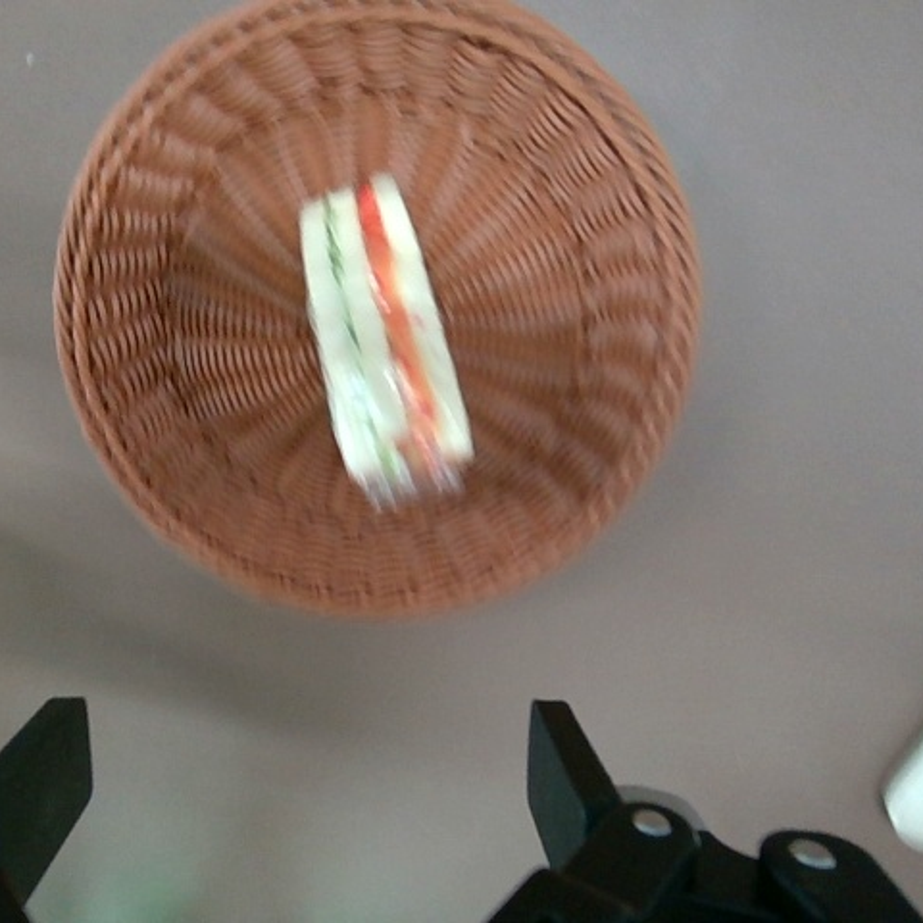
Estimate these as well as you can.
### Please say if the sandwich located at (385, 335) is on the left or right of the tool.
Right

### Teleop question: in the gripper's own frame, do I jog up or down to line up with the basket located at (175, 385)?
Up

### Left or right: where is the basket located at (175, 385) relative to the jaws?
Left

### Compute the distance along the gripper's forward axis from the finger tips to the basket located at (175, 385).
260 mm

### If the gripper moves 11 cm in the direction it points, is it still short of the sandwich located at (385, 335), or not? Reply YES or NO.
YES

